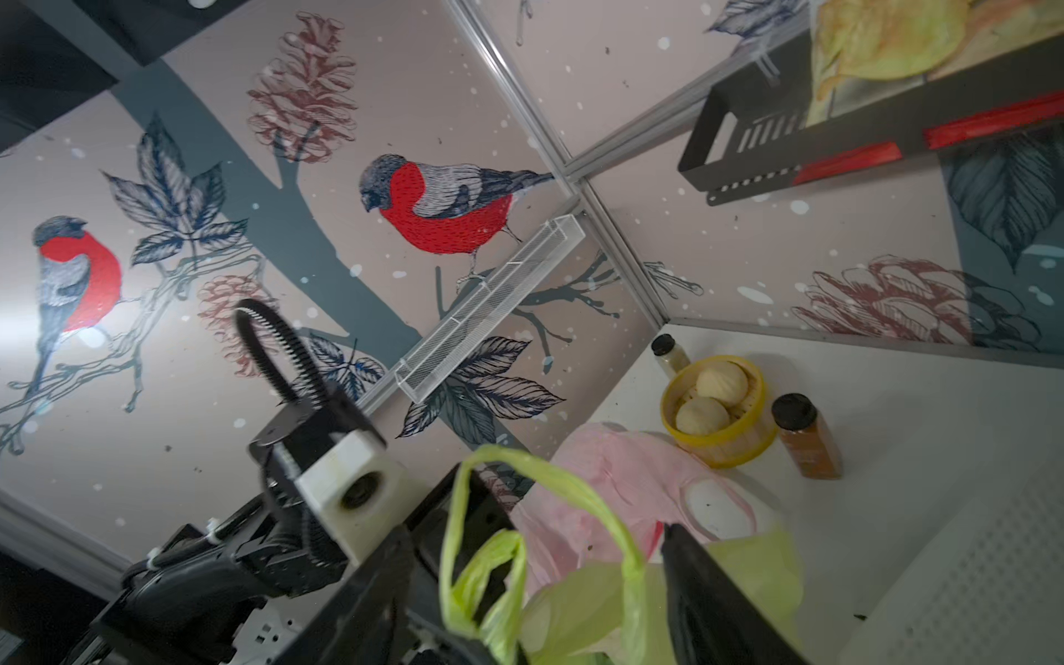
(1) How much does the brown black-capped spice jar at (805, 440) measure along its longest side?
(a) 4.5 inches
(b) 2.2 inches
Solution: (a) 4.5 inches
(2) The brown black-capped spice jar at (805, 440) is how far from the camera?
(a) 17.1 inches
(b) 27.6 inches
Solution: (a) 17.1 inches
